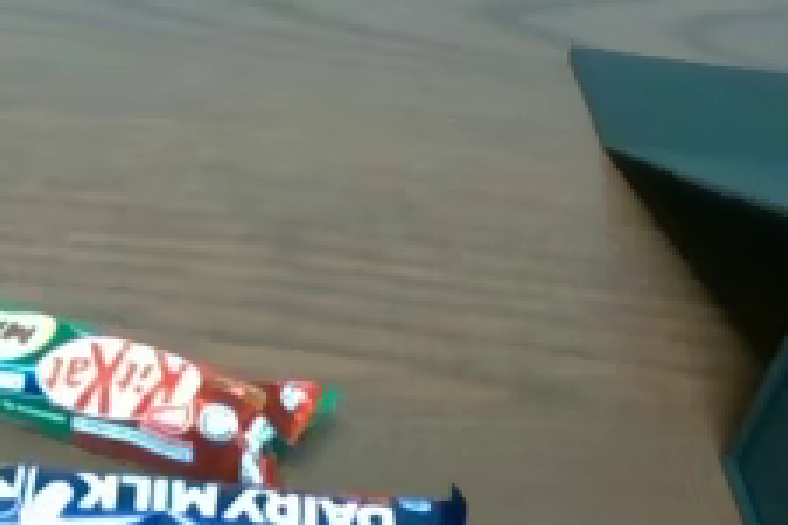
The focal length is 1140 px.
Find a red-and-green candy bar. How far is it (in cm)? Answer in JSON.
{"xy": [96, 390], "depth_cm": 28.3}
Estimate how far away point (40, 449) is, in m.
0.294
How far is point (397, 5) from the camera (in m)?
0.504
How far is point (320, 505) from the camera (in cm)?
26.5
